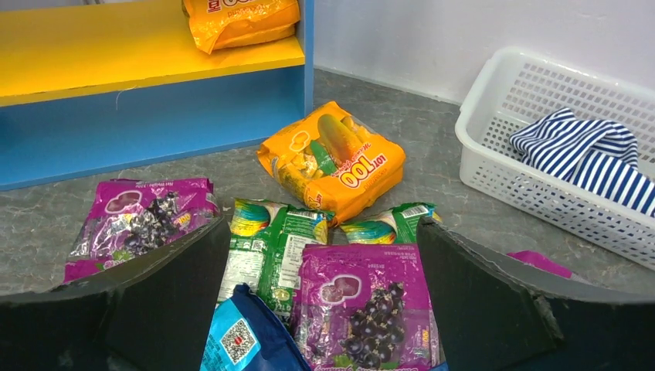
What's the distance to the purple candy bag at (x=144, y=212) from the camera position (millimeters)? 371 millimeters
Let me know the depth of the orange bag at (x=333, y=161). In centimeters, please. 43.1 centimeters
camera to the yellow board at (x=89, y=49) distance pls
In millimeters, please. 412 millimeters
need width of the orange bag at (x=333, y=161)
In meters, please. 0.151 meters
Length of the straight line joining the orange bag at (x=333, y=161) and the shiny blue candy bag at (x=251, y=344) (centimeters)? 23.2 centimeters
